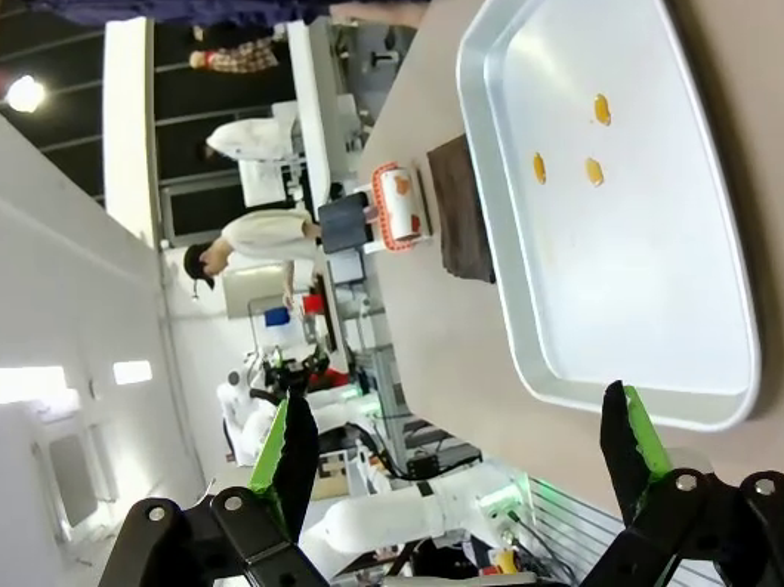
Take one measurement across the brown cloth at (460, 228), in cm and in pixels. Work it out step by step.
Actual span ≈ 17.1 cm
Edge pixels: (444, 146), (471, 279)
Span in pixels = √((471 - 444)² + (279 - 146)²) = 136 px
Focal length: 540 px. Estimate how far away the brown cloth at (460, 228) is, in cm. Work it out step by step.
Distance from the camera = focal length · actual span / span in pixels = 540 · 17.1 / 136 = 67.9 cm
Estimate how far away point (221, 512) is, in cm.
9.1
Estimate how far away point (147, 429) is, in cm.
396.0
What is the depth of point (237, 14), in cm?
68.9
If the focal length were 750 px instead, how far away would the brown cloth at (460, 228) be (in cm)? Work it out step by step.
Distance from the camera = focal length · actual span / span in pixels = 750 · 17.1 / 136 = 94.3 cm
